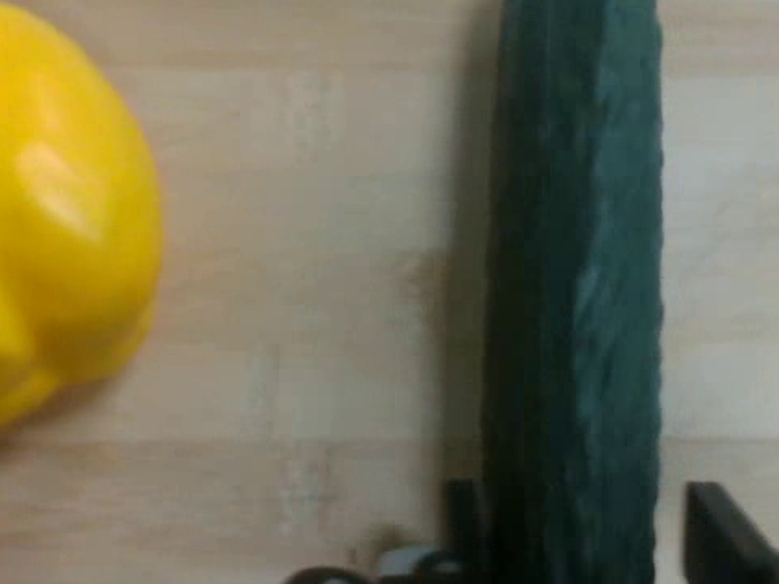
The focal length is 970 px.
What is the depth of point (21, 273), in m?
0.170
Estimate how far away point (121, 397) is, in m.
0.224
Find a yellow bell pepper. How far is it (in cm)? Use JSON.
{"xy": [12, 213], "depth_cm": 16.7}
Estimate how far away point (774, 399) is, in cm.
23.5
